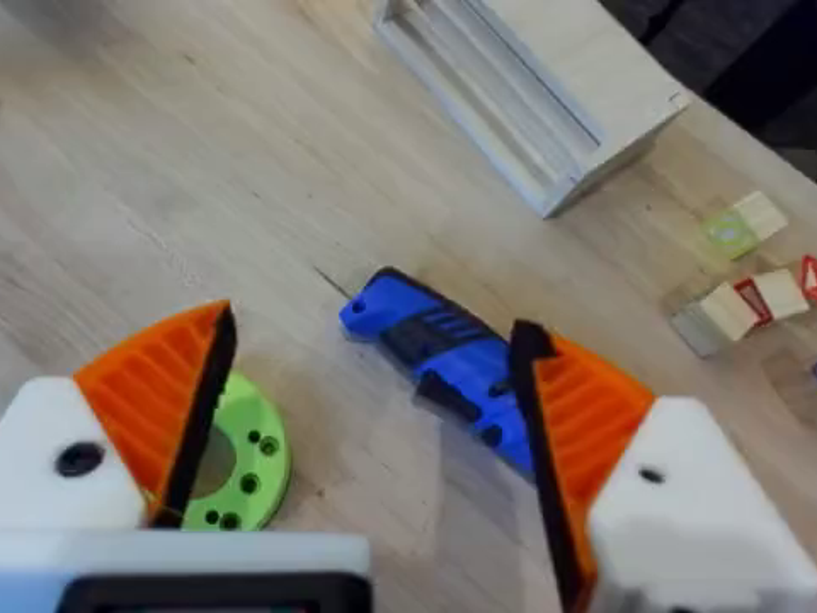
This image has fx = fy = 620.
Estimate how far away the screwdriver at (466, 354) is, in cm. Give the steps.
Actual size ~ 4.9 cm
Edges: (430, 401), (488, 327)
Apparent size = sqrt((488 - 430)**2 + (401 - 327)**2) = 94 px
Distance = focal length * actual size / apparent size = 620 * 4.9 / 94 = 32.3 cm
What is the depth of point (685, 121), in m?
0.464
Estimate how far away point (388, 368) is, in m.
0.346
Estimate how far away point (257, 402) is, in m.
0.305
